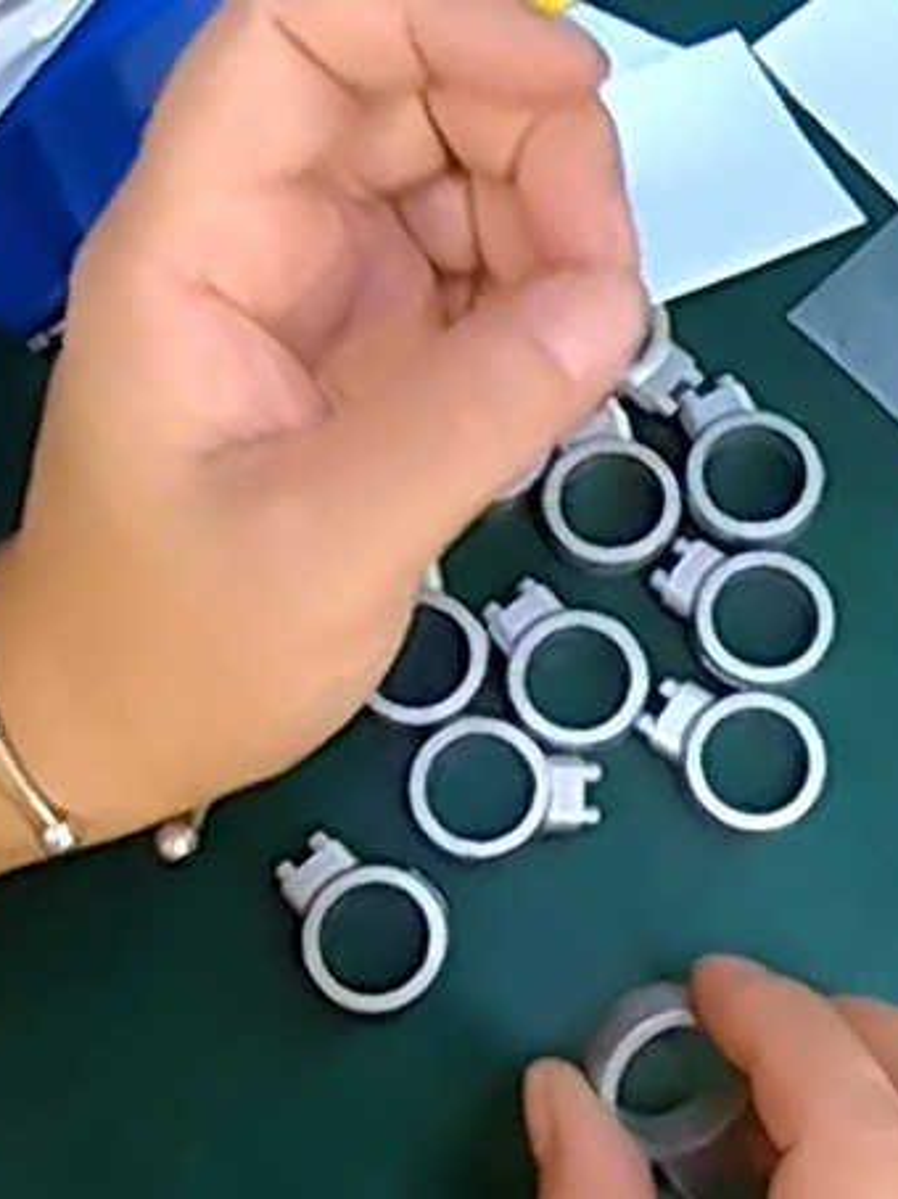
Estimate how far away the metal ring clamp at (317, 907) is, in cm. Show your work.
Opposite edges: (340, 841), (341, 1010)
Actual size ≈ 3.0 cm
Size in pixels = √((341 − 340)² + (1010 − 841)²) = 169 px
Focal length ≈ 1740 px
Depth = focal length × actual size ÷ size in pixels = 1740 × 3.0 ÷ 169 = 30.9 cm
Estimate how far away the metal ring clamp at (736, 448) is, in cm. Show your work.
Opposite edges: (733, 378), (733, 546)
Actual size ≈ 3.2 cm
Size in pixels = 546 − 378 = 168 px
Depth = focal length × actual size ÷ size in pixels = 1740 × 3.2 ÷ 168 = 33.1 cm
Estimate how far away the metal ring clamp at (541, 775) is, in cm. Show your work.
Opposite edges: (406, 781), (596, 780)
Actual size ≈ 3.5 cm
Size in pixels = √((596 − 406)² + (781 − 780)²) = 190 px
Depth = focal length × actual size ÷ size in pixels = 1740 × 3.5 ÷ 190 = 32.1 cm
